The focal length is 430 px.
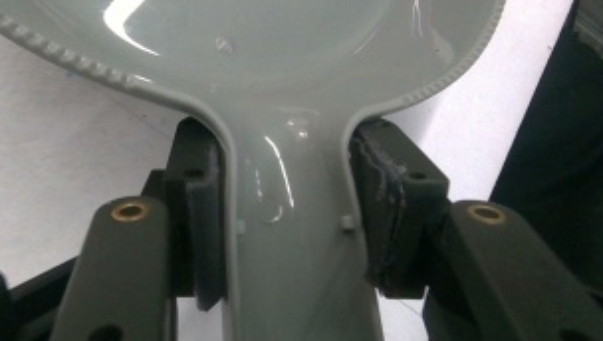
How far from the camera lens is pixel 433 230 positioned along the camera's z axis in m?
0.086

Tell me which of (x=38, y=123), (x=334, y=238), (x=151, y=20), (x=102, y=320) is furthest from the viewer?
(x=38, y=123)

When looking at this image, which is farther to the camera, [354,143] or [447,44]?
[447,44]

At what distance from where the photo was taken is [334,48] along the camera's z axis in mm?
139

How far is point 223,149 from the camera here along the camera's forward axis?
95mm

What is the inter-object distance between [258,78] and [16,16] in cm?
6.3

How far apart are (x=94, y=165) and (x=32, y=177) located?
19 mm

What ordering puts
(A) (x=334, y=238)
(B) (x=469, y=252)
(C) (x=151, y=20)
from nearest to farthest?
(B) (x=469, y=252), (A) (x=334, y=238), (C) (x=151, y=20)

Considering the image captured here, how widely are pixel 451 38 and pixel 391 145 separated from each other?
5.8 cm

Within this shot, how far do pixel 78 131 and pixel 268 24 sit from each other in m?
0.072

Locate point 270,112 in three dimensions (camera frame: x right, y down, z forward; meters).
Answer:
(-0.008, -0.014, 0.107)

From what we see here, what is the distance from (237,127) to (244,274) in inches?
1.35

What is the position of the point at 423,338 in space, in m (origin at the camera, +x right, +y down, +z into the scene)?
(0.043, 0.060, 0.156)

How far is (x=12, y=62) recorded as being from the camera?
139mm

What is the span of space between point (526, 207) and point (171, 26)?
0.947ft

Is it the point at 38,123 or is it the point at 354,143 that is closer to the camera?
the point at 354,143

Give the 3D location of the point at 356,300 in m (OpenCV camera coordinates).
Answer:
(0.011, 0.027, 0.090)

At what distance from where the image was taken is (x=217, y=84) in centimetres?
11.8

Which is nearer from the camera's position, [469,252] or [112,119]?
[469,252]

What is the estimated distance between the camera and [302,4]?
0.453 ft

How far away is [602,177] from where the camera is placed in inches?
12.93

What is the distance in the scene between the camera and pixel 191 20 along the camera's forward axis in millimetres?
121

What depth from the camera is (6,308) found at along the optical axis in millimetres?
57
